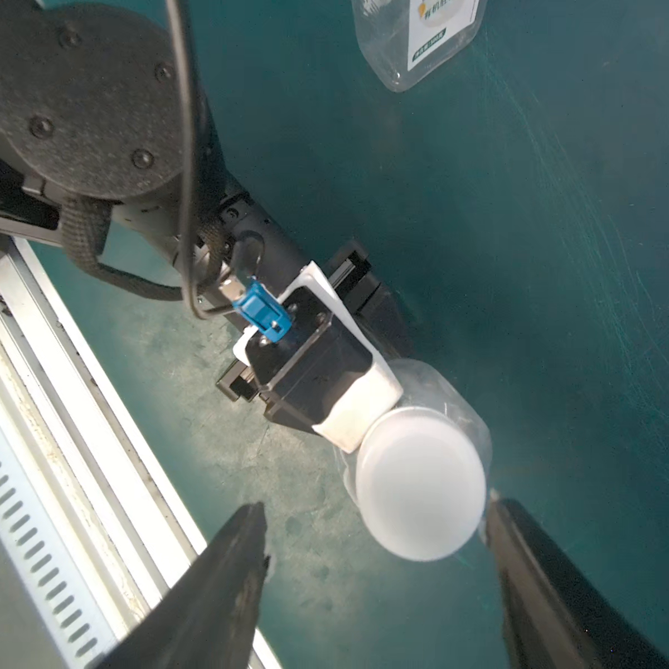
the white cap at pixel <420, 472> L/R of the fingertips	right
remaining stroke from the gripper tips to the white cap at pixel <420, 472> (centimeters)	2.3
